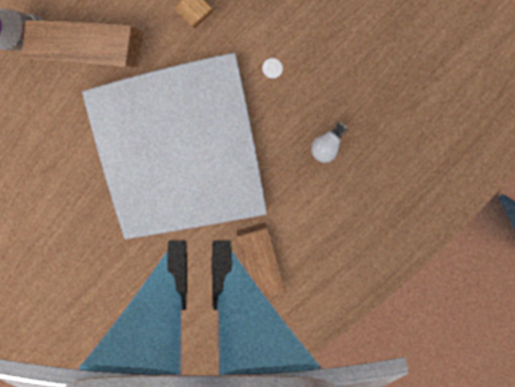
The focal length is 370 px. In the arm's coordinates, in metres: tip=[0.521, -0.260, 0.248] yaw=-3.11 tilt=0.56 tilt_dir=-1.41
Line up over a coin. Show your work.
Coin: pixel (272, 67)
Where the gripper would land: (220, 129)
Gap right in the picture ≈ 0.060 m
Gap up in the picture ≈ 0.071 m
Picture right, in the arm's axes = (cos(yaw), sin(yaw)) = (cos(-3.11), sin(-3.11)) = (-1.000, -0.032)
Picture up, in the arm's axes = (-sin(yaw), cos(yaw)) = (0.032, -1.000)
Move = gap right × picture right + gap up × picture up = 0.060 × (-1.000, -0.032) + 0.071 × (0.032, -1.000) = (-0.058, -0.073) m
Goal = tip + move = (0.521, -0.260) + (-0.058, -0.073) = (0.463, -0.333) m
Length of the move = √((-0.058)² + (-0.073)²) = 0.093 m
Lined up already (within 0.02 m)? 0.093 ≥ 0.02, so no
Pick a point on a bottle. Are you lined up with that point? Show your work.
Bottle: pixel (4, 28)
Where the gripper would land: (220, 129)
Gap right in the picture ≈ -0.233 m
Gap up in the picture ≈ 0.125 m
Picture right, in the arm's axes = (cos(yaw), sin(yaw)) = (cos(-3.11), sin(-3.11)) = (-1.000, -0.032)
Picture up, in the arm's axes = (-sin(yaw), cos(yaw)) = (0.032, -1.000)
Move = gap right × picture right + gap up × picture up = -0.233 × (-1.000, -0.032) + 0.125 × (0.032, -1.000) = (0.237, -0.118) m
Goal = tip + move = (0.521, -0.260) + (0.237, -0.118) = (0.758, -0.378) m
Length of the move = √(0.237² + (-0.118)²) = 0.265 m
Lined up (within 0.02 m)? 0.265 ≥ 0.02, so no
